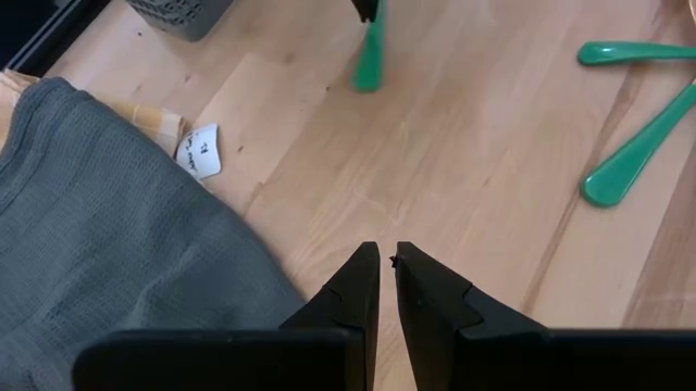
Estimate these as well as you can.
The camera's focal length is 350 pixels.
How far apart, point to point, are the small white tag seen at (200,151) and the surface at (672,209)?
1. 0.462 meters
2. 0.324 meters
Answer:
2
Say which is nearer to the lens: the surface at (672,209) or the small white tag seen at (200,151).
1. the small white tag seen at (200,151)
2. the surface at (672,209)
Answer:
2
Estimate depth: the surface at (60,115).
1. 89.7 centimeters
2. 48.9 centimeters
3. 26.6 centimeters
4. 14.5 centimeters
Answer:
3
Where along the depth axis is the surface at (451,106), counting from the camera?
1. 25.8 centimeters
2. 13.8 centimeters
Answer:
1
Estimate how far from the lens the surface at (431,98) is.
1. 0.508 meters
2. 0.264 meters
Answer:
2
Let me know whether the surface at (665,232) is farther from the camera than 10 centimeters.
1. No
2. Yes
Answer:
2
